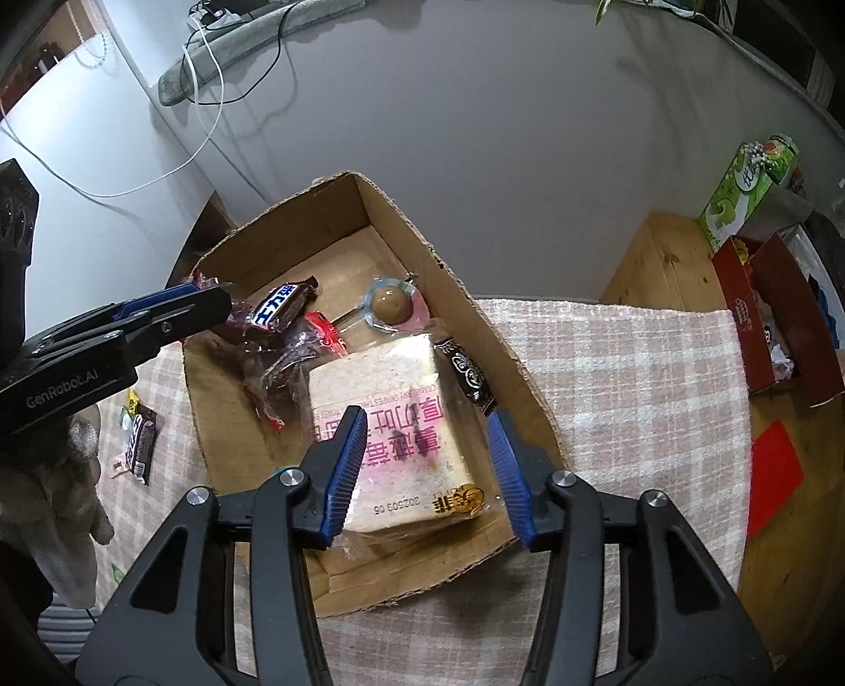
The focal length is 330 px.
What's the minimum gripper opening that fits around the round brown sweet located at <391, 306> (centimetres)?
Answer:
About 2.9 centimetres
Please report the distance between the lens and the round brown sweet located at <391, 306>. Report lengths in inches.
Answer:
About 8.7 inches
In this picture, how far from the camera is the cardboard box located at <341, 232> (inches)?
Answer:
About 10.6 inches
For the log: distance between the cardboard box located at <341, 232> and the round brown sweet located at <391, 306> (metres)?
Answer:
About 0.097 metres
